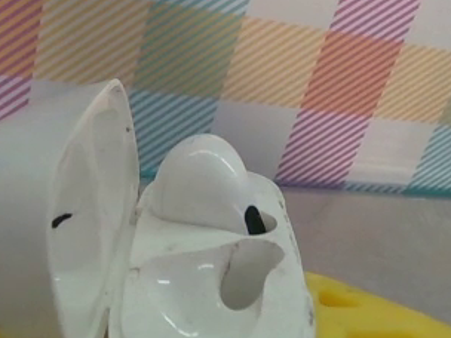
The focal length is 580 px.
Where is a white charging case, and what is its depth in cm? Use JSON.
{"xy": [203, 303], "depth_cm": 5.9}
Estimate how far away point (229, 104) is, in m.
0.57
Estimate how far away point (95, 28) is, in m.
0.50
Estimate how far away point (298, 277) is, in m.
0.06
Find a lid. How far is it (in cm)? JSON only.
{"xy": [42, 191], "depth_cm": 5.3}
